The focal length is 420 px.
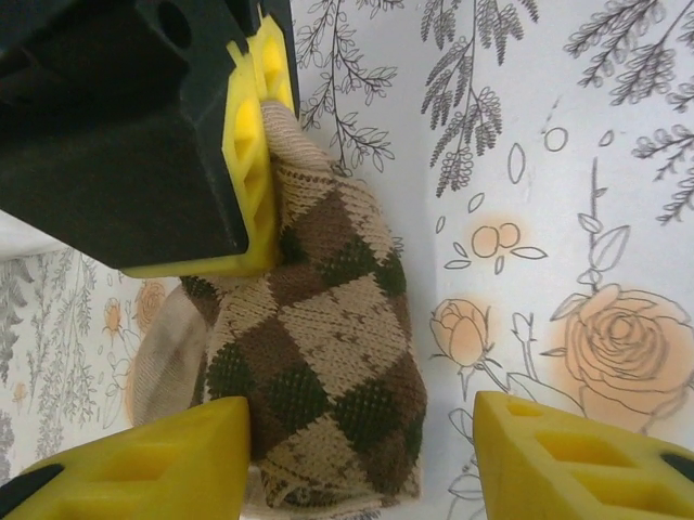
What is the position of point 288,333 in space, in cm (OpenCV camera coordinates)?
(-1.4, 1.7, 9.7)

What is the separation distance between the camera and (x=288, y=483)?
9.3 centimetres

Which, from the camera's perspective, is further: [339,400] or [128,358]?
[128,358]

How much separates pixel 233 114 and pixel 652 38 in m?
0.10

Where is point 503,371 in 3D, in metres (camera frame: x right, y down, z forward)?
(0.040, 0.029, 0.111)

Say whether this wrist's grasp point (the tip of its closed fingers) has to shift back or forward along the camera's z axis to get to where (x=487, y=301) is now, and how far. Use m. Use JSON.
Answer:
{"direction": "forward", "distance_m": 0.022}

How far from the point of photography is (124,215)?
80mm

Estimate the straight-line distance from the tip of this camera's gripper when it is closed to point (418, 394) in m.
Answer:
0.01

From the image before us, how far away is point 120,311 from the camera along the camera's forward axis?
0.23 metres

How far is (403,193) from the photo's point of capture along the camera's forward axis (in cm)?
13.6

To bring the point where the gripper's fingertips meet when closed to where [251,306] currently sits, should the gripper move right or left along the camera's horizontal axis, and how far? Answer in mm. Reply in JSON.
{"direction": "left", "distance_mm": 26}

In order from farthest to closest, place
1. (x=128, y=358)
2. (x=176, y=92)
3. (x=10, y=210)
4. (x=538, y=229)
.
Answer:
(x=128, y=358)
(x=538, y=229)
(x=10, y=210)
(x=176, y=92)

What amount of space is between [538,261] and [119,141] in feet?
0.32

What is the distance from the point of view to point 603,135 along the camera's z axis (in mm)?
104

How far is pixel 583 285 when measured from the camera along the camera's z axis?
0.10 m

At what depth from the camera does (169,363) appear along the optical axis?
0.552ft

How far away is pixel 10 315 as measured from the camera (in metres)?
0.33

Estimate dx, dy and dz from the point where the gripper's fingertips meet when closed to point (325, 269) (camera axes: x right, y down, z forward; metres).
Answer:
(-0.008, -0.032, 0.006)

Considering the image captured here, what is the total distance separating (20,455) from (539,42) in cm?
37.0

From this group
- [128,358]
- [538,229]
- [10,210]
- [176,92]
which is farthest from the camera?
[128,358]

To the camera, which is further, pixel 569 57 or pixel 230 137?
pixel 569 57

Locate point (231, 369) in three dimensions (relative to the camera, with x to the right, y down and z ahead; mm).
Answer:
(-27, 25, 97)

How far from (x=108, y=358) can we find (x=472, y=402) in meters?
0.20

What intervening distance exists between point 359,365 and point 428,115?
0.275 ft

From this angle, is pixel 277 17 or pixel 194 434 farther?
pixel 277 17

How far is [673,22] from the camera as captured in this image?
0.10m
